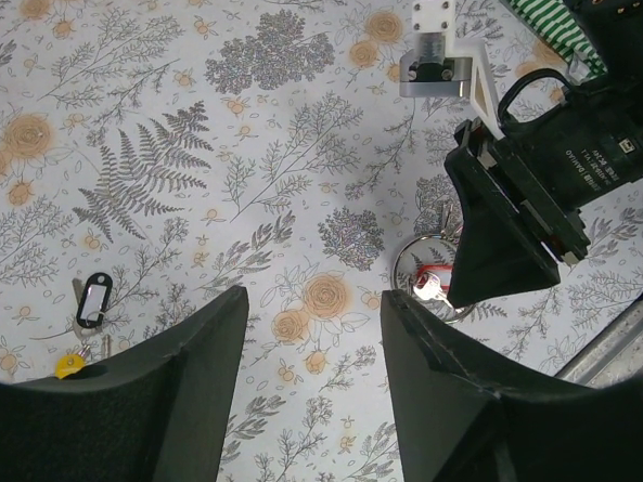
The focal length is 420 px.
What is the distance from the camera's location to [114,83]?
1.331 feet

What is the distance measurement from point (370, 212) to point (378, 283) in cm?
6.6

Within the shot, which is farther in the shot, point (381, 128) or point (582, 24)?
point (381, 128)

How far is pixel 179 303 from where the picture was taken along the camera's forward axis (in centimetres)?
36.4

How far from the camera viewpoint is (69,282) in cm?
36.1

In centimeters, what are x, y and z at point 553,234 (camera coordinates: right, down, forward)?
(13.2, -0.4, 23.9)

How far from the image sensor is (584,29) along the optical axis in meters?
0.177

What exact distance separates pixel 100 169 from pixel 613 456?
0.425 meters

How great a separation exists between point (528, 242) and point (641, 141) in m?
0.073

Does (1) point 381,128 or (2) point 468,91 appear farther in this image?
(1) point 381,128

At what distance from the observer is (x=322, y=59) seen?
1.401 feet

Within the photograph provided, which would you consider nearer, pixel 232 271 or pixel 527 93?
pixel 232 271

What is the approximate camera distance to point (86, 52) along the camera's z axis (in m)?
0.411

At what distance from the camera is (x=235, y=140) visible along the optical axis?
1.315 ft

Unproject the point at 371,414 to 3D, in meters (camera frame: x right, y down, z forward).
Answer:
(0.042, 0.147, 0.354)

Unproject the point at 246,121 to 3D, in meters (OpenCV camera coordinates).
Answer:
(-0.072, -0.115, 0.406)

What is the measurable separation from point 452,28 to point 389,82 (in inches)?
8.63

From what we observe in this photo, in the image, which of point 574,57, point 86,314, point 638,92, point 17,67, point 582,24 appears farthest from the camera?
point 574,57

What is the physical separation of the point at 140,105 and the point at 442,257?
320mm

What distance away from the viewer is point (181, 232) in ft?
1.239

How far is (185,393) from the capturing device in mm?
84

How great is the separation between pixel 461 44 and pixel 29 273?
14.87 inches

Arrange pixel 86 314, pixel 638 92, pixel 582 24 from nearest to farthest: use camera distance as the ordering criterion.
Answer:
1. pixel 582 24
2. pixel 638 92
3. pixel 86 314
